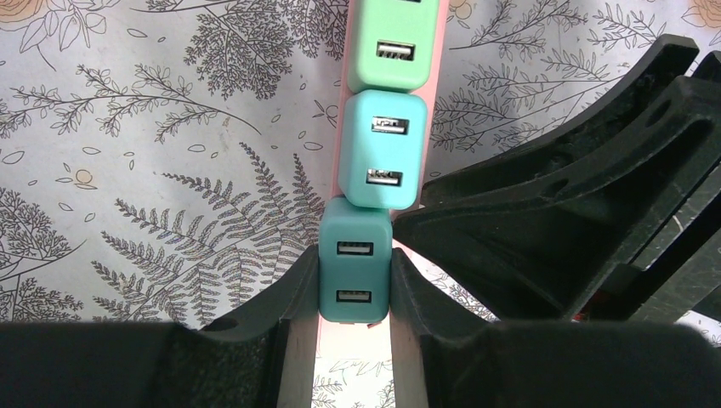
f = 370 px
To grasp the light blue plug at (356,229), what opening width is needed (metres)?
0.024
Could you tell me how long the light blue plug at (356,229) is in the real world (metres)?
0.041
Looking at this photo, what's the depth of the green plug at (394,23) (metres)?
0.116
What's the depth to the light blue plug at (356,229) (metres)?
0.123
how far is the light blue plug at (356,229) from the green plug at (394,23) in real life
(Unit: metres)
0.068
